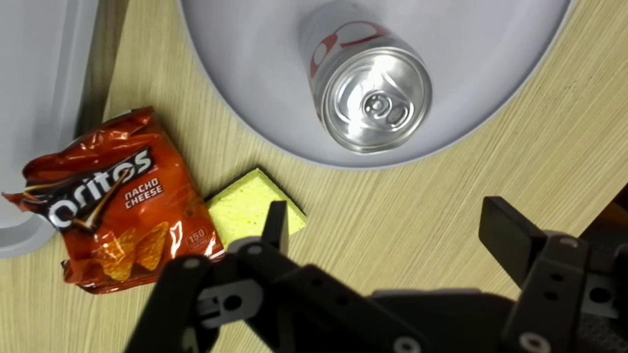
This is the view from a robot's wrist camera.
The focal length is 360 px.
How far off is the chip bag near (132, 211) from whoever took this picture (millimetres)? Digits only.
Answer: 249
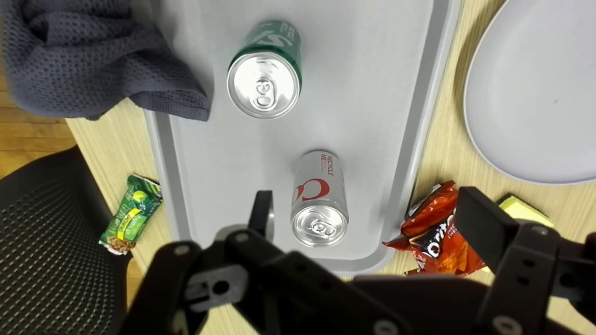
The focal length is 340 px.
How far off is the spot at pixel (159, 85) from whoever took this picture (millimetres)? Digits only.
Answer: 320
